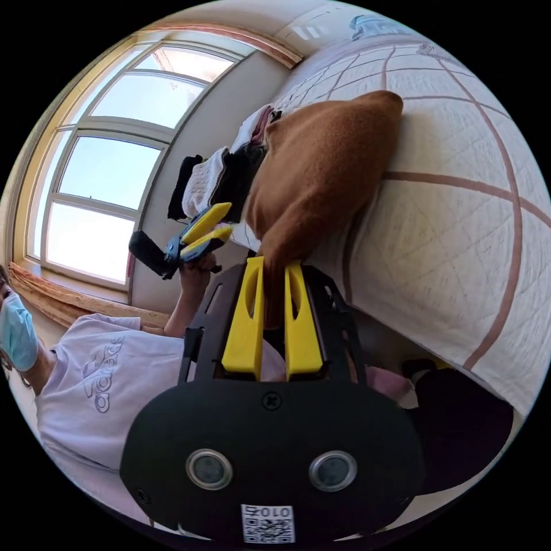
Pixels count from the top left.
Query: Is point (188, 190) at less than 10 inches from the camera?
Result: nope
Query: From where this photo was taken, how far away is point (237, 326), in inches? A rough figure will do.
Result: 3
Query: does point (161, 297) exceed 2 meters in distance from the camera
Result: nope
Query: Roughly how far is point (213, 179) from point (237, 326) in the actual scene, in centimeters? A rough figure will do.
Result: 53
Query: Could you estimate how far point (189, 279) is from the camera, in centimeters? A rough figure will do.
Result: 31
